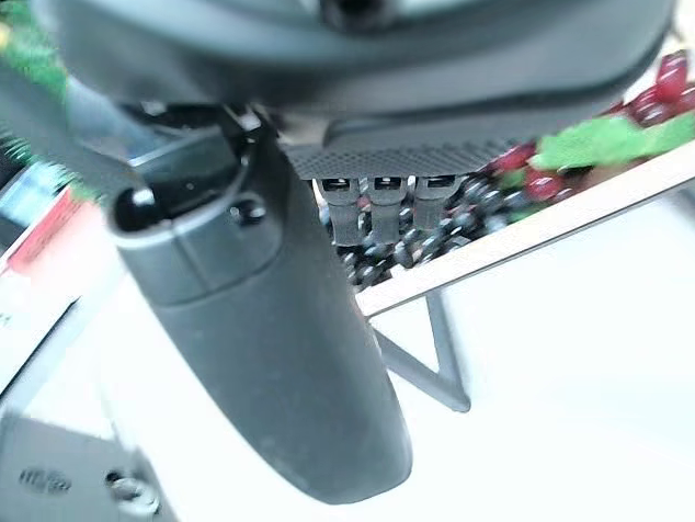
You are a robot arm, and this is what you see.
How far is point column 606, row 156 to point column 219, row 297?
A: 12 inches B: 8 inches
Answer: B
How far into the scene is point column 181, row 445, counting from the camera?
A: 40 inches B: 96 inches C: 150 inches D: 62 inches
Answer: A
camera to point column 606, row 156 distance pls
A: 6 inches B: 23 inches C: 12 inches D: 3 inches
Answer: A
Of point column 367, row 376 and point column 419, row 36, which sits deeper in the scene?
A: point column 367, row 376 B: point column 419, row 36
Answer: A
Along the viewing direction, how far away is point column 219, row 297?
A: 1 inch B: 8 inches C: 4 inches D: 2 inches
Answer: D
